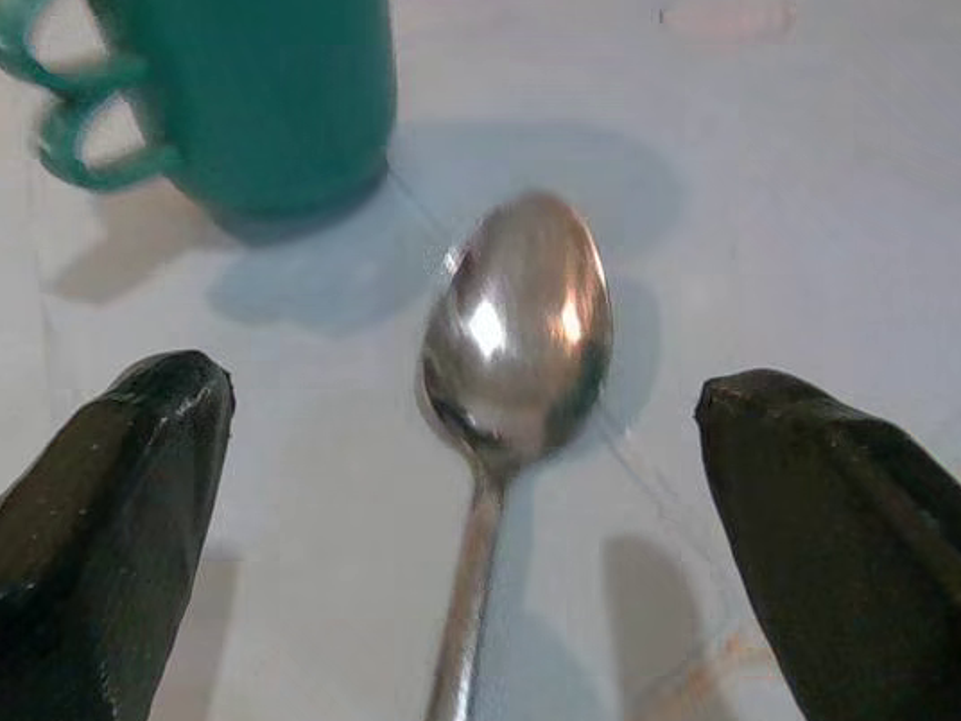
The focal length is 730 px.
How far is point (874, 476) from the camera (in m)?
0.070
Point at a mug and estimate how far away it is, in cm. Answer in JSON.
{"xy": [248, 60], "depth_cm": 17.3}
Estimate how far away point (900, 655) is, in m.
0.065
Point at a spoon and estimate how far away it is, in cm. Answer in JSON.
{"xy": [520, 332], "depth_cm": 15.1}
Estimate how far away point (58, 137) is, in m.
0.175
